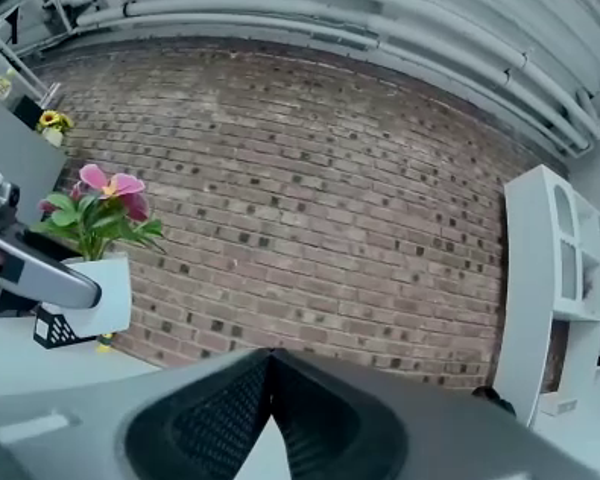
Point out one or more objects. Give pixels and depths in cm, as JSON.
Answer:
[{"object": "flowers", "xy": [96, 214], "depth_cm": 14.3}]

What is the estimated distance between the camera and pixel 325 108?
1.058 m

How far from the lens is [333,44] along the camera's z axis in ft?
3.884

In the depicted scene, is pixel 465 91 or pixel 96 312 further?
pixel 465 91

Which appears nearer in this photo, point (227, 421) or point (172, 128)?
point (227, 421)

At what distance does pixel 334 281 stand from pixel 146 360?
2.655 feet

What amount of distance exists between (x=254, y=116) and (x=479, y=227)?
1.248 metres

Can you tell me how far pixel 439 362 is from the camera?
88.3 centimetres

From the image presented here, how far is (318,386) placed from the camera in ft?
0.257

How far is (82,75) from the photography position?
947mm

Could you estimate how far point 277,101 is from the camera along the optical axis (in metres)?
1.032

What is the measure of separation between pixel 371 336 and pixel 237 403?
2.961 ft

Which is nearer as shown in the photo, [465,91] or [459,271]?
[459,271]

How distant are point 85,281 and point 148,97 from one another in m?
1.324

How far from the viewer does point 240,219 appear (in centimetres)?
88.7

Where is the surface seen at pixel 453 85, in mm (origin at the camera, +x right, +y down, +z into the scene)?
(1042, -999, 1224)

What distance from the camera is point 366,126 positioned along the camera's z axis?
106.6 centimetres

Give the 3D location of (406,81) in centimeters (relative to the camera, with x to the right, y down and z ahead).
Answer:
(67.8, -96.4, 120.2)
